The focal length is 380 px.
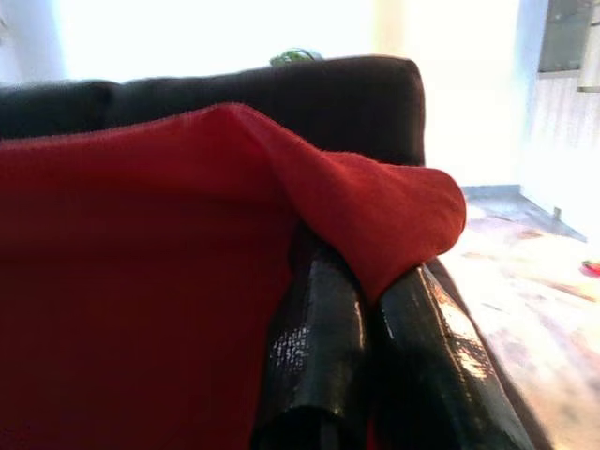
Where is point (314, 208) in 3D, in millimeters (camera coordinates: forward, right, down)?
(72, 3, -2)

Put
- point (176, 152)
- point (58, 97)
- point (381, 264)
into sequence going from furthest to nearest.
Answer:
point (58, 97) > point (176, 152) > point (381, 264)

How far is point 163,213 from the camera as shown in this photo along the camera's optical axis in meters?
0.096

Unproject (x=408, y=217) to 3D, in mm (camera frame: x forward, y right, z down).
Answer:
(70, 20, -1)

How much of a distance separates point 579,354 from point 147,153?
1.333 metres

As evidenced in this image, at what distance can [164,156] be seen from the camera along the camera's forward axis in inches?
3.50

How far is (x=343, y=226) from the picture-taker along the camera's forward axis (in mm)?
67

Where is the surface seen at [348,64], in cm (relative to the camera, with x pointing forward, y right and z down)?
(74.9, 9.4, -30.8)

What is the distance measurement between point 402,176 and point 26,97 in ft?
3.122

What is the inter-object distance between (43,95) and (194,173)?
35.19 inches

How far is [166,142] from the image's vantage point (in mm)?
88

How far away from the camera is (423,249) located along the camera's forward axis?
0.066 meters

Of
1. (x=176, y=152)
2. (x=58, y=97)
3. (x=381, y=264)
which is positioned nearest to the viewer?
(x=381, y=264)

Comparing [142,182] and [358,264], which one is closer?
[358,264]

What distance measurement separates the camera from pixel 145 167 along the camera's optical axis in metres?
0.089

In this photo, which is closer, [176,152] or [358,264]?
[358,264]

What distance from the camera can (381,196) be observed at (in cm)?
7.2

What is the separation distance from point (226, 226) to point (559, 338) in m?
1.350

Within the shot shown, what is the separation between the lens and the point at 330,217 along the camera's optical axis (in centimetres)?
6.9

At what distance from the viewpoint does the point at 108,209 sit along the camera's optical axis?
0.311ft

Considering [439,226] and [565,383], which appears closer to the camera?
[439,226]

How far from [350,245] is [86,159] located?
0.217 ft
